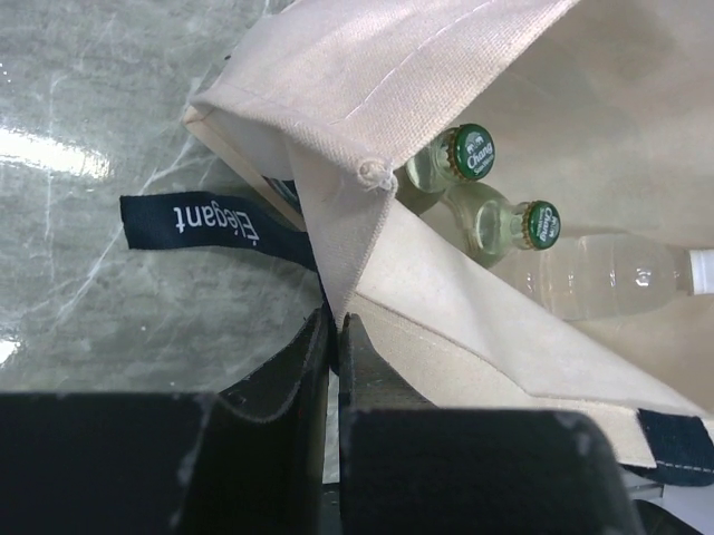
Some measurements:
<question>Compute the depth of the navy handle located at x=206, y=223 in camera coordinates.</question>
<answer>305 millimetres</answer>
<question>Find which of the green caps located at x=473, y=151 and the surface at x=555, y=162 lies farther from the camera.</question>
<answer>the surface at x=555, y=162</answer>
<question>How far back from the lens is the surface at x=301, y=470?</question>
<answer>60 millimetres</answer>
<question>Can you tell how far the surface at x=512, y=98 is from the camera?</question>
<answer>306 millimetres</answer>
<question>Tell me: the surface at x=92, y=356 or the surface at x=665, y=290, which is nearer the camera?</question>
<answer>the surface at x=92, y=356</answer>
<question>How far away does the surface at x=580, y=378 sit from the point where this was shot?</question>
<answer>203 millimetres</answer>
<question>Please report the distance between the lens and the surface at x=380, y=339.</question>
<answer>166 millimetres</answer>
